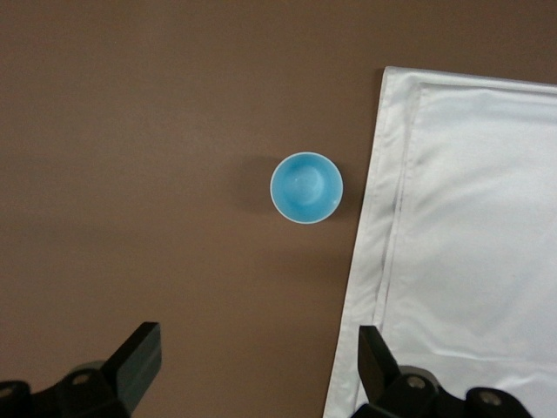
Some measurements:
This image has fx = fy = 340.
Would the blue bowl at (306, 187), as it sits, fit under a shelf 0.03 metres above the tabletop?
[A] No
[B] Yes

A

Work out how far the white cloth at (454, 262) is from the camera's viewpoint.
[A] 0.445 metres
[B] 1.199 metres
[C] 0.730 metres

A

